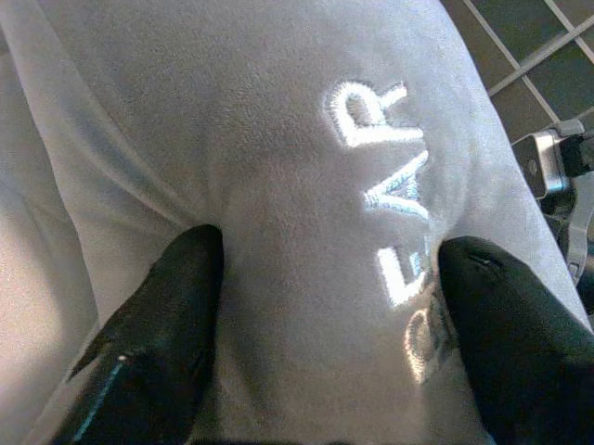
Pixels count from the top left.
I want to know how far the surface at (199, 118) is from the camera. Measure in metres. The camera is 0.082 m from the surface at (199, 118).
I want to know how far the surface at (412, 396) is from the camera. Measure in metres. The camera is 0.072 m from the surface at (412, 396).
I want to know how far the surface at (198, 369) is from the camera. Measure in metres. The camera is 0.074 m from the surface at (198, 369).
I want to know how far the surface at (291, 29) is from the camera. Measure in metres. The camera is 0.079 m from the surface at (291, 29).
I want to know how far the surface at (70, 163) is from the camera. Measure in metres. The camera is 0.102 m from the surface at (70, 163).
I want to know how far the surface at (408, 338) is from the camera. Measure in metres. The camera is 0.072 m from the surface at (408, 338).
